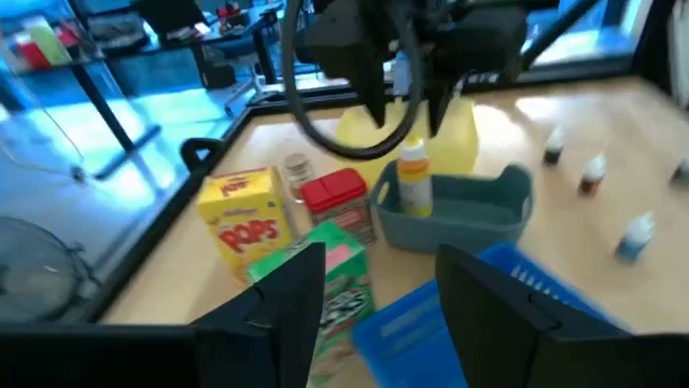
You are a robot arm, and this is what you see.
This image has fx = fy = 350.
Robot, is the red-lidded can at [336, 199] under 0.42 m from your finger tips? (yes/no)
yes
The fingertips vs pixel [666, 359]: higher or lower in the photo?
higher
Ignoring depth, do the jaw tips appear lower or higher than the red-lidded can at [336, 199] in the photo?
lower
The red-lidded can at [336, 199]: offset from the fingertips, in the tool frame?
left 0.022 m; down 0.065 m; forward 0.228 m
